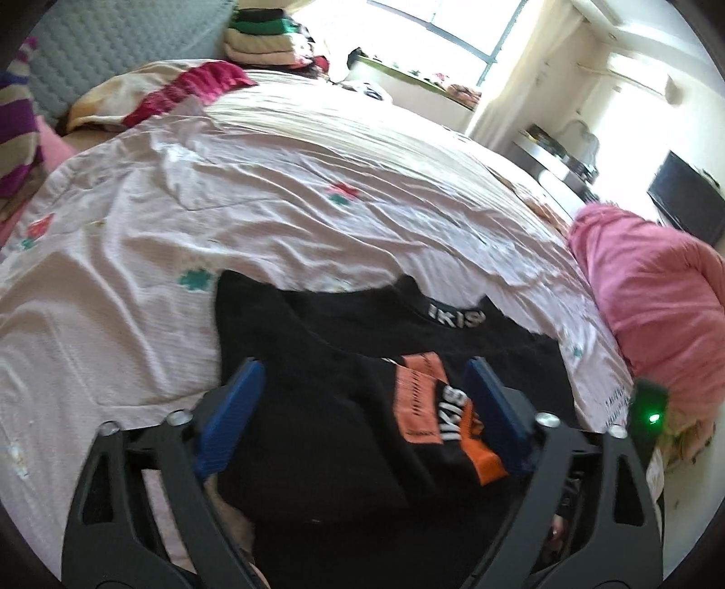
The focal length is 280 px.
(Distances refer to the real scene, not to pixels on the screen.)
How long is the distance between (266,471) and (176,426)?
0.319 ft

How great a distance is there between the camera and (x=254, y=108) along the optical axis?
617mm

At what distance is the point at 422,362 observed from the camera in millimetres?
262

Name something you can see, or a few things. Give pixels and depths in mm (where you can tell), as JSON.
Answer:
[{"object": "pink quilt", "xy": [657, 294]}, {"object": "pale pink printed sheet", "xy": [226, 203], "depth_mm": 322}, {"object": "cuff", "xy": [486, 457], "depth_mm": 187}]

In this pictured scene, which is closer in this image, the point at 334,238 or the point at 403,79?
the point at 334,238

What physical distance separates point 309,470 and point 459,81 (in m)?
3.204

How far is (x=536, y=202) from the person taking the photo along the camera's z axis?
92.0cm

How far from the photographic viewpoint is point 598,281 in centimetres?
57.8

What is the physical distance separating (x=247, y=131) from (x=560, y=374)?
69.8cm

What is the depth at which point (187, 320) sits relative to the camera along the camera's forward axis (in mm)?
211

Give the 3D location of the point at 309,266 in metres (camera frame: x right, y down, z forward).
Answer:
(-0.057, -0.025, 0.302)

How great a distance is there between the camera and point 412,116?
124.3 centimetres

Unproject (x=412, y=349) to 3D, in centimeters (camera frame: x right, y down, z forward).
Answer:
(5.1, 6.1, 27.4)

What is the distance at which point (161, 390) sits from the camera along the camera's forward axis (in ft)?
0.534

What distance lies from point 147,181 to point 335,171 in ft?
1.059

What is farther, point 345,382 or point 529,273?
point 529,273

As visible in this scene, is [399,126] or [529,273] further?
[399,126]

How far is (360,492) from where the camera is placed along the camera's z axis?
0.467ft
